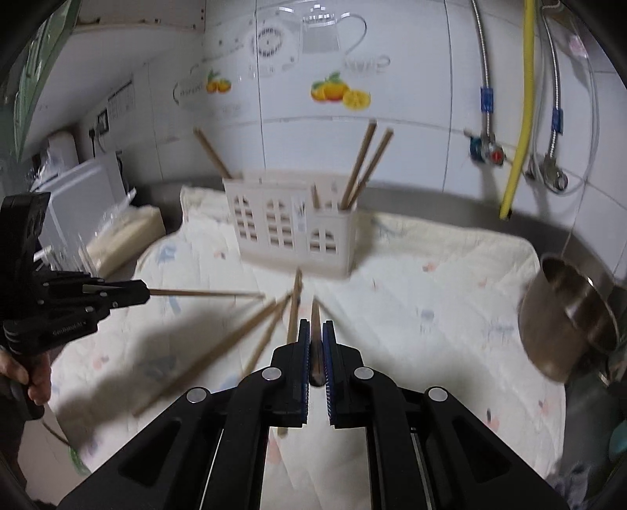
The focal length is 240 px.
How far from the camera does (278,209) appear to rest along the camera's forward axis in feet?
1.024

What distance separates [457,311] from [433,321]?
0.046m

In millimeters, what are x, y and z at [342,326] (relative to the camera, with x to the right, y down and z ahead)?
(36, 71, 284)

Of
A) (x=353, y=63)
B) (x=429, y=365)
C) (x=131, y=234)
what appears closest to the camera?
(x=429, y=365)

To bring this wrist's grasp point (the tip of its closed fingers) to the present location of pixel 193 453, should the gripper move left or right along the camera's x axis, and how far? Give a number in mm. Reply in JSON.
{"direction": "left", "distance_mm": 31}

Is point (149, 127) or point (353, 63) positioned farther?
point (149, 127)

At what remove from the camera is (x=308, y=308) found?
0.309 metres

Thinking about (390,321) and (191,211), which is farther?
(191,211)

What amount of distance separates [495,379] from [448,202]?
27.8 centimetres

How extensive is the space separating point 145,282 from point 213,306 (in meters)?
0.173

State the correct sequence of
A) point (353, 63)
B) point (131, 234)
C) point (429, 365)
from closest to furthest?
point (429, 365)
point (353, 63)
point (131, 234)

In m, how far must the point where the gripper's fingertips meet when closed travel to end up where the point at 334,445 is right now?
0.125

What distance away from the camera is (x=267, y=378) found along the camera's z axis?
73 mm

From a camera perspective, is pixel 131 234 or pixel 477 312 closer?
pixel 477 312

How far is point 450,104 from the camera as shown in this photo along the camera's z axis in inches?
10.54

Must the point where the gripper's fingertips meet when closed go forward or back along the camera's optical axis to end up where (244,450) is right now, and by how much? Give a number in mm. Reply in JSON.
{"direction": "back", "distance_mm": 86}

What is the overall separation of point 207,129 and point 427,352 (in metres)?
0.557

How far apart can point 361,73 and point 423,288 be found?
1.147 feet

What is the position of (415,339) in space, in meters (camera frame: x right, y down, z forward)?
(0.121, 0.086, 0.257)

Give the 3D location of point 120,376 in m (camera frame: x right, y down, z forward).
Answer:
(-0.243, 0.138, 0.208)

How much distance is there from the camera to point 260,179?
36.3cm

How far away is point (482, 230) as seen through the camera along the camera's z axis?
0.338 metres

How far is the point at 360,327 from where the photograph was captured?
0.919 ft

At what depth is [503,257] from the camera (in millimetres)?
326

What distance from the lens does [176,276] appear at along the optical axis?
0.372 metres

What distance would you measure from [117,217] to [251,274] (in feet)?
1.290

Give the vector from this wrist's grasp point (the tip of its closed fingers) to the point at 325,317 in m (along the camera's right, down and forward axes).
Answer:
(0.015, 0.026, 0.166)
